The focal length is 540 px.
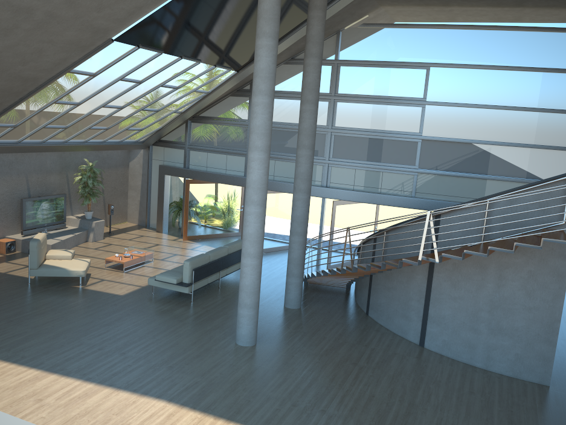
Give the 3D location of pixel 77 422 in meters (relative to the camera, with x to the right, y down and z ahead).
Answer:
(-2.64, 2.69, 6.84)

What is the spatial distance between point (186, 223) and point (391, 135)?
7024 mm

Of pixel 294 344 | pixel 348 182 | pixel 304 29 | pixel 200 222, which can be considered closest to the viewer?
pixel 294 344

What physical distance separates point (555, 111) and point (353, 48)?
5.31m

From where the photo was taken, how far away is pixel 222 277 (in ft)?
44.4

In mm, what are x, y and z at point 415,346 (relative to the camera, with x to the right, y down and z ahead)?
(2508, 2532, 10159)

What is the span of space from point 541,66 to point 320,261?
25.1 ft

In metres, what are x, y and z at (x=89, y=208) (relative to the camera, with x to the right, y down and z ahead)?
(-5.96, -0.13, 16.39)

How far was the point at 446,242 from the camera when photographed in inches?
381

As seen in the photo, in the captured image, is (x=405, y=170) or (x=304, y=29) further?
(x=405, y=170)

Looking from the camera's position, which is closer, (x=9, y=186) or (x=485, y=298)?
(x=485, y=298)

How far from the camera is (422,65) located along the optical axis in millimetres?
13875

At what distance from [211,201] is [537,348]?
11153 millimetres

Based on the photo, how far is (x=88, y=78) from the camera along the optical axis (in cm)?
1099

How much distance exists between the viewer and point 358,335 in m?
10.5

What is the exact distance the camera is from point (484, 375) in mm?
9159

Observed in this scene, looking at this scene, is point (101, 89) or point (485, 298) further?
point (101, 89)

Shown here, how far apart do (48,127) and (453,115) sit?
1012cm

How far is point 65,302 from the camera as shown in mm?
10956

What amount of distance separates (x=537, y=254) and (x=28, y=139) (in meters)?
11.6

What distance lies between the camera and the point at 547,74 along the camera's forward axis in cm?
1323

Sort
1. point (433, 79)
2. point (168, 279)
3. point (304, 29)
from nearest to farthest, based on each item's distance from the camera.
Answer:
point (168, 279) → point (304, 29) → point (433, 79)

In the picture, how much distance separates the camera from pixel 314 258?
1623cm
